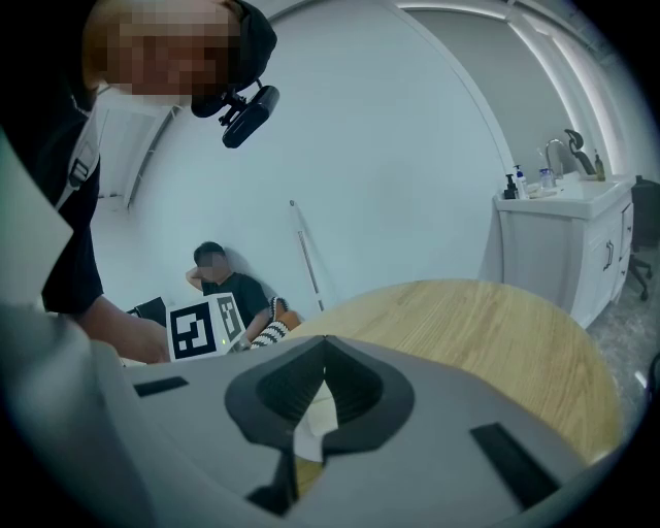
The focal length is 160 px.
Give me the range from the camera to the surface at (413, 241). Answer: 65.5 cm
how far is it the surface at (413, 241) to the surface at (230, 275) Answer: 106.0 cm
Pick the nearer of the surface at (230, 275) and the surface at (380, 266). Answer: The surface at (380, 266)
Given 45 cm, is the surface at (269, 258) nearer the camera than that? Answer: No
